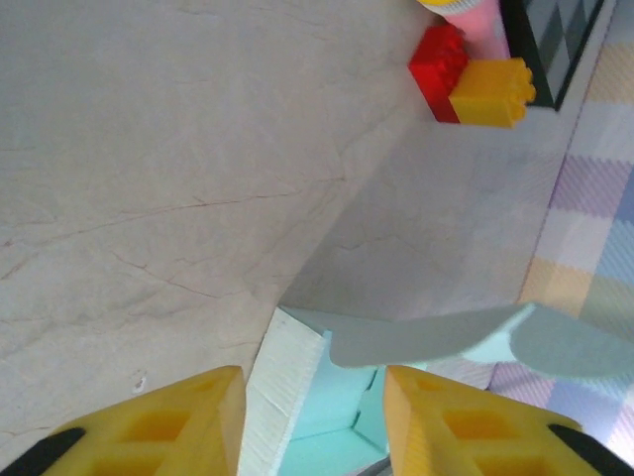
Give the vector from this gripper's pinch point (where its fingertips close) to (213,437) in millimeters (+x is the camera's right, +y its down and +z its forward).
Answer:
(-18, -1, -26)

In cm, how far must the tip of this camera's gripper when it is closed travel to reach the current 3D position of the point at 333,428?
26.2

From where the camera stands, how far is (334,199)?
246mm

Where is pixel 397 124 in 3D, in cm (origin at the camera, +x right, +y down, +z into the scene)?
(6.0, -8.0, 26.9)

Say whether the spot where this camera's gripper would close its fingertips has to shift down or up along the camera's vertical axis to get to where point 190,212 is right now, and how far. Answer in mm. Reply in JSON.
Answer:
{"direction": "up", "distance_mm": 47}

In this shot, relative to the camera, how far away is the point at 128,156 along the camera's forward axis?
0.153 m

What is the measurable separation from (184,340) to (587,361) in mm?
171

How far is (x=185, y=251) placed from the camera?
18.3cm

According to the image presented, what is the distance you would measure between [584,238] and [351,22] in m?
0.593

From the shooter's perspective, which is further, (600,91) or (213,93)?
(600,91)

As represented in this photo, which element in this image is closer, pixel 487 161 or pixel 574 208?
pixel 487 161

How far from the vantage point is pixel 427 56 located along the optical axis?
0.251m

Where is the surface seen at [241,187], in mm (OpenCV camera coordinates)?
(-35, -26, 195)

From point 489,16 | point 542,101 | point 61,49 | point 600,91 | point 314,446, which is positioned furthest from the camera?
point 600,91

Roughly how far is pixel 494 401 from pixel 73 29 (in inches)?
6.42

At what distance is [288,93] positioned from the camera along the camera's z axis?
19.8cm

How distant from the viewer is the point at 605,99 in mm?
606

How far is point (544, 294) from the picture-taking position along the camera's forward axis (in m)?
0.654

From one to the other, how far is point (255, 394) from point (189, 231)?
0.109 meters

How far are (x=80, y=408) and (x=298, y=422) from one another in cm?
16.1

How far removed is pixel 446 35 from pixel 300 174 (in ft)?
0.447

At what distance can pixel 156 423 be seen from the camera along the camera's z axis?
0.071 m

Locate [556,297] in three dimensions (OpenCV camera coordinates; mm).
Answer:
(407, 98, 642)

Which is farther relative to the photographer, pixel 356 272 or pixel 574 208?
pixel 574 208

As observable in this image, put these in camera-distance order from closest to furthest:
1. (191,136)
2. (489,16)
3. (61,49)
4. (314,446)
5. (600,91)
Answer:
(61,49), (191,136), (489,16), (314,446), (600,91)

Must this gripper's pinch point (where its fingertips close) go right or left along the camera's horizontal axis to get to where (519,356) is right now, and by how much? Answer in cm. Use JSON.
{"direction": "right", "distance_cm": 7.0}

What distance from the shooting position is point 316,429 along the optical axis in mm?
307
